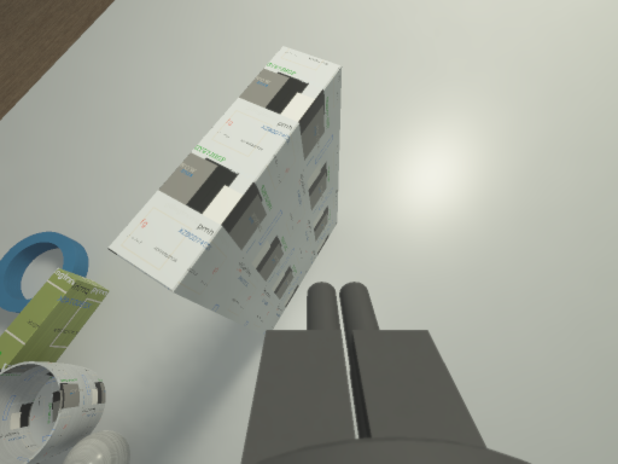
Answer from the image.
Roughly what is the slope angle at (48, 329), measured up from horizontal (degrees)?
approx. 90 deg
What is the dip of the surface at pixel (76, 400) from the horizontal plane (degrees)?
approx. 88 deg
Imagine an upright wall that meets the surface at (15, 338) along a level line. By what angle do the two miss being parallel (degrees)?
approx. 90 deg
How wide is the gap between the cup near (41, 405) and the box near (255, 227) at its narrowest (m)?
approx. 0.160 m
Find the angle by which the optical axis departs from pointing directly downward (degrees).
approx. 24 deg
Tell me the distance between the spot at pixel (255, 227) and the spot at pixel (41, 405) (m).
approx. 0.360 m
